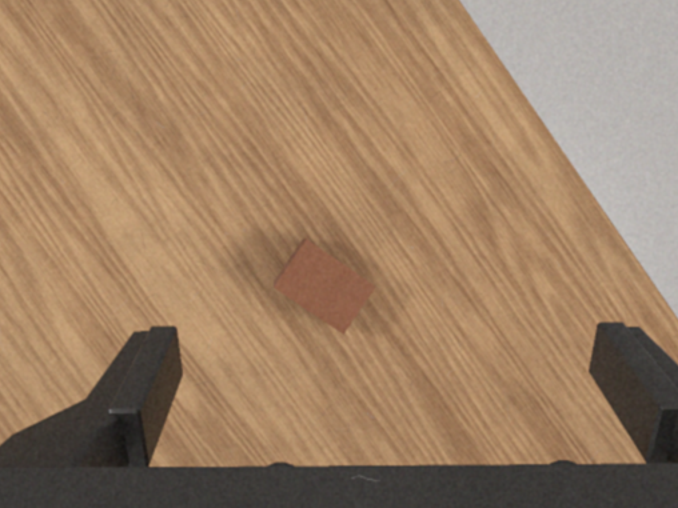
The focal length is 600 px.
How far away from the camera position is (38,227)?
0.381 metres

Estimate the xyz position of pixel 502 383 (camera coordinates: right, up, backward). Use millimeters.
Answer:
(113, -89, -420)

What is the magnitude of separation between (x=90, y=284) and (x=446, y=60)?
28.1cm

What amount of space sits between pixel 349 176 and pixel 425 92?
0.079 meters

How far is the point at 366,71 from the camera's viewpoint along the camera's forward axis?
400mm

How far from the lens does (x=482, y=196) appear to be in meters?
0.413

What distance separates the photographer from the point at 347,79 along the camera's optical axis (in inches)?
15.72

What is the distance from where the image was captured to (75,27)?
0.378 meters

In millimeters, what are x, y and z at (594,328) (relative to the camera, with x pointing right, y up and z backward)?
(180, -52, -426)

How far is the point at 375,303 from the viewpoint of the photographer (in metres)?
0.408

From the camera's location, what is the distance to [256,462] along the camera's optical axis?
404 millimetres

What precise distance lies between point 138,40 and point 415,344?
27.4 centimetres

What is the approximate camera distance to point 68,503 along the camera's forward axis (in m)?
0.065
